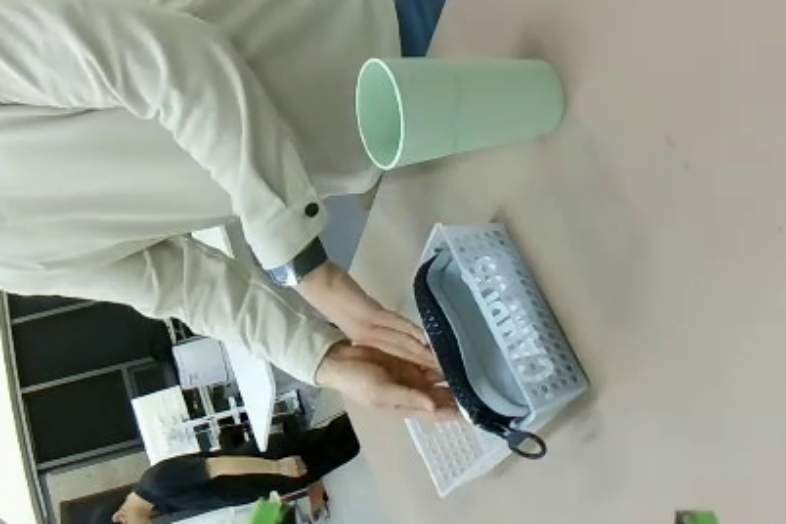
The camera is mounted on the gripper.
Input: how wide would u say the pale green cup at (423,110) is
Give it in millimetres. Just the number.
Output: 66
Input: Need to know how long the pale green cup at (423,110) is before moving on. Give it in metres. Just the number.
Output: 0.159
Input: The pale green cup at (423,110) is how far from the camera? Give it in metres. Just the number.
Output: 0.470
